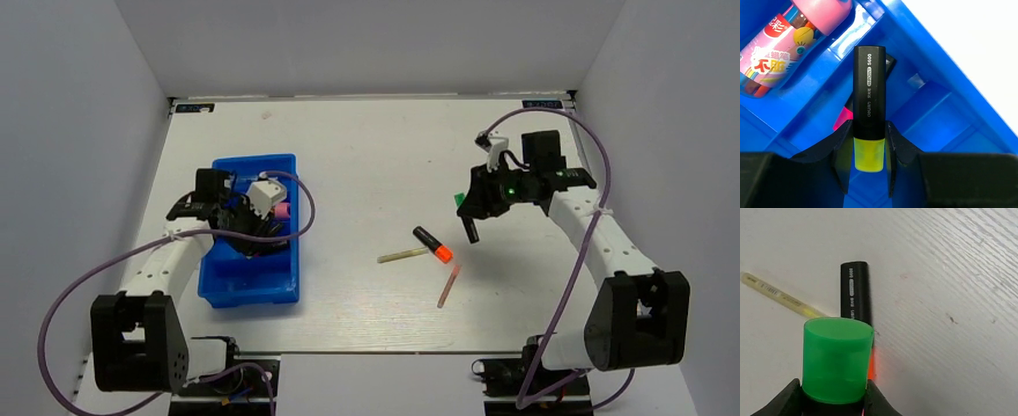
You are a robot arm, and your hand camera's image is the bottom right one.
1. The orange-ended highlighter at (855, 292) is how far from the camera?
27.7 centimetres or so.
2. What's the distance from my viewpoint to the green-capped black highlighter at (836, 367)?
It's roughly 12.0 centimetres from the lens.
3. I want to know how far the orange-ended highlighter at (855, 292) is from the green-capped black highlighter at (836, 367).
Looks like 16.1 centimetres.
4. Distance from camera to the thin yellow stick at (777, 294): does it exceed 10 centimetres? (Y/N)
Y
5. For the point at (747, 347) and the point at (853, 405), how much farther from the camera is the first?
That's about 19.3 centimetres.
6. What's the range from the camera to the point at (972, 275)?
Roughly 26.2 centimetres.
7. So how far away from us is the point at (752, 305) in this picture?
Close to 32.3 centimetres.
